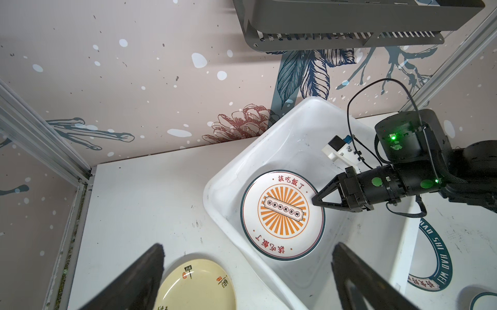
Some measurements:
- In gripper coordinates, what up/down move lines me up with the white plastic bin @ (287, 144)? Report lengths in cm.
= down: 12.6
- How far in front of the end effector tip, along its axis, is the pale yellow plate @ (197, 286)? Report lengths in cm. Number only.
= 13.3
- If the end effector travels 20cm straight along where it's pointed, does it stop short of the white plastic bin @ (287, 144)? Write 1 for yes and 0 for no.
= 1
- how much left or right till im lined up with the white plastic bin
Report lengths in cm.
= right: 12.3
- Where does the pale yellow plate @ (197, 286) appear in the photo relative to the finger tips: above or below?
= below
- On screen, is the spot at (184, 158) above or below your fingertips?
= above
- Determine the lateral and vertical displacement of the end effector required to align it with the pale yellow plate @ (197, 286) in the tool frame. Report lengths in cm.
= left: 9.4, then down: 28.5
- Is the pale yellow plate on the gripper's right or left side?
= left
